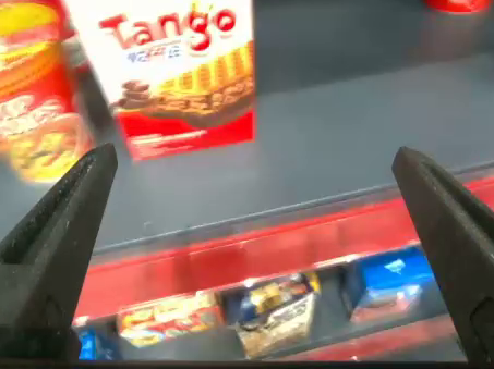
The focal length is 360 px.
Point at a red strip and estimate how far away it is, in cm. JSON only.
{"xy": [369, 229], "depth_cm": 25.0}
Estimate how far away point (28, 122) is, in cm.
22.9
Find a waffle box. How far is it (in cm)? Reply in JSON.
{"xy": [165, 27], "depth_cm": 20.5}
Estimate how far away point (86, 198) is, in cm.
10.1
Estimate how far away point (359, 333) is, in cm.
59.0
